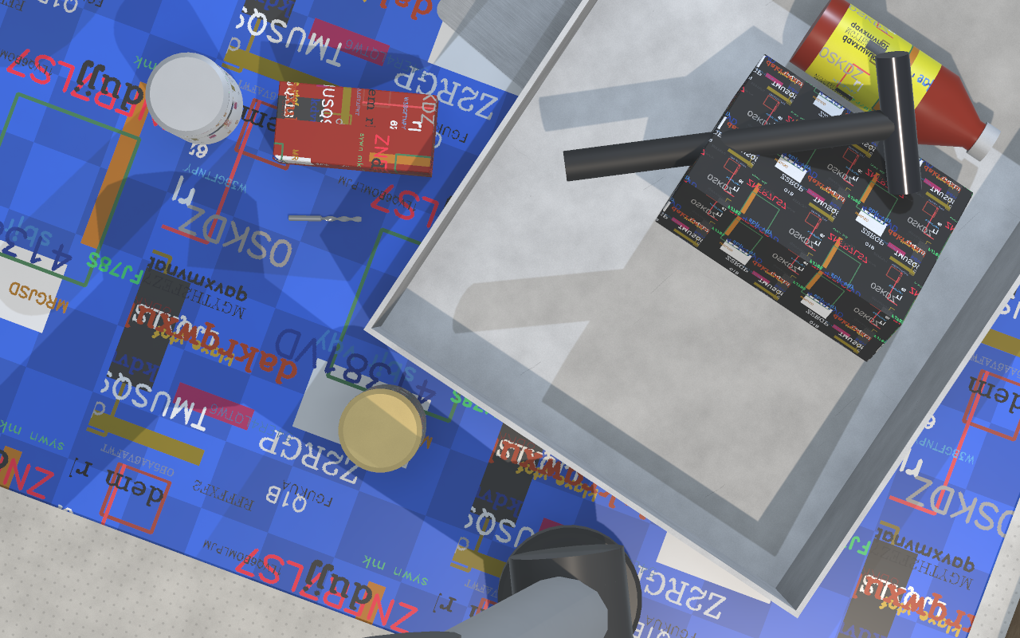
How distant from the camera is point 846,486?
229.5cm

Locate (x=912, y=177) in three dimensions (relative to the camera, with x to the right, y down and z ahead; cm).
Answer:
(31.7, -11.2, 220.9)

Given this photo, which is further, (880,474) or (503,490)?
(503,490)

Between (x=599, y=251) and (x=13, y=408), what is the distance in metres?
0.502

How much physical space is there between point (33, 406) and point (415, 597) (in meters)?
0.354

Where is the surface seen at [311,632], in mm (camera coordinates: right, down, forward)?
(-217, 341, 3047)

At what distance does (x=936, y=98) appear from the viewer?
88.43 inches

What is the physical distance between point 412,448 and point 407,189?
24.1cm

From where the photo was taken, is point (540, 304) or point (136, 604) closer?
point (540, 304)

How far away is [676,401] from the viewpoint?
231.4 cm

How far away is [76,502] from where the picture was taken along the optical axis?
2317 mm

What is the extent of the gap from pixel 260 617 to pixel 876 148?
3.550 ft

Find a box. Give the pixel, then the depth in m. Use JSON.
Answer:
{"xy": [814, 217], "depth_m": 2.196}

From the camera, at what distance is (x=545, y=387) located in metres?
2.313

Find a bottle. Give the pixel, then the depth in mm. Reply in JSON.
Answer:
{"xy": [854, 78], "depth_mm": 2252}

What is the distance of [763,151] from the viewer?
2205 millimetres

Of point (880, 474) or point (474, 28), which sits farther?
point (474, 28)

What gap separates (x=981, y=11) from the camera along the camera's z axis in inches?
91.01

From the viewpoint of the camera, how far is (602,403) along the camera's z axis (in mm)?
2314
